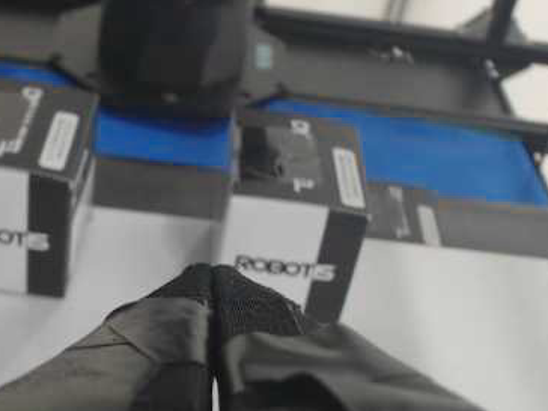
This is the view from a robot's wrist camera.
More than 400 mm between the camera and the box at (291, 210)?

no

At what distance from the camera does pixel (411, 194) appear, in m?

0.545 m

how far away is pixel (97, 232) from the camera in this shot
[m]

0.383 m

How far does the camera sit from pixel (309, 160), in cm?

35.2 cm

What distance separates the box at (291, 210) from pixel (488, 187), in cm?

47.9 cm

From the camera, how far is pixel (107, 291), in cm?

35.6 cm

